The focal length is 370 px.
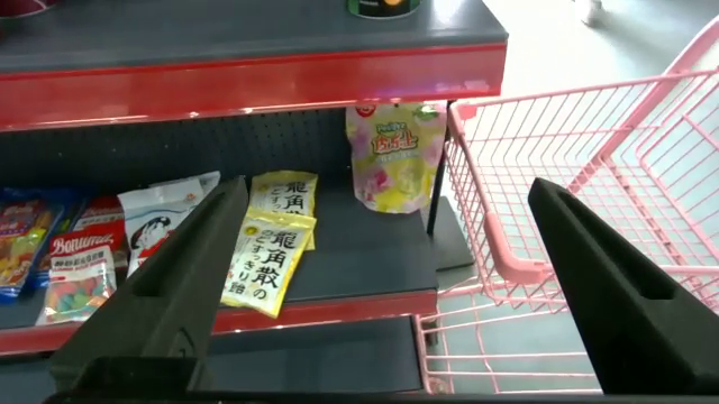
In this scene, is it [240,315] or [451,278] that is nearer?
[240,315]

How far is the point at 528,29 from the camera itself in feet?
7.646

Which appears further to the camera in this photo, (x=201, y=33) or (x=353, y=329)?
(x=353, y=329)

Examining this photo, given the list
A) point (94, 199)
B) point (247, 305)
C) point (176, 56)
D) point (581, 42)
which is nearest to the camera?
point (176, 56)

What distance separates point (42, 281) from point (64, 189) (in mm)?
192

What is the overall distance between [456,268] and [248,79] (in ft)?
3.318

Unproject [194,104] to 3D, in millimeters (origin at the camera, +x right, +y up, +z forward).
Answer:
(-123, 76, 283)

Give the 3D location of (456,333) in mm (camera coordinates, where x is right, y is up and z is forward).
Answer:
(274, -355, 1022)

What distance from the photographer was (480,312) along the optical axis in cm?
106.7

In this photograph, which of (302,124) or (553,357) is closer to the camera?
(302,124)

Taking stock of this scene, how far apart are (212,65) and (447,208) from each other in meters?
1.103

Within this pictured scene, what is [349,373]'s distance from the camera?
35.35 inches

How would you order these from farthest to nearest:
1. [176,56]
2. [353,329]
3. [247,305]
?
[353,329], [247,305], [176,56]

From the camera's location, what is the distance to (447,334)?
3.333ft

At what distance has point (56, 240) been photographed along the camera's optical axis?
644mm

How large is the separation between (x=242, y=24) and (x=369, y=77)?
116 millimetres

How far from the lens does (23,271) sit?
62.3 centimetres

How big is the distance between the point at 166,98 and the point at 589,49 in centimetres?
255.9

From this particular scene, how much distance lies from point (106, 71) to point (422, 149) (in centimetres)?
47.6

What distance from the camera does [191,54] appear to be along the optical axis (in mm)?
271

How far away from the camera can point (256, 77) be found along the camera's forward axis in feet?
0.913

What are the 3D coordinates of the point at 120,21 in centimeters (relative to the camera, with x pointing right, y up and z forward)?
(-20.2, 15.7, 31.7)

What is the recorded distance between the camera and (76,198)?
73.1 cm
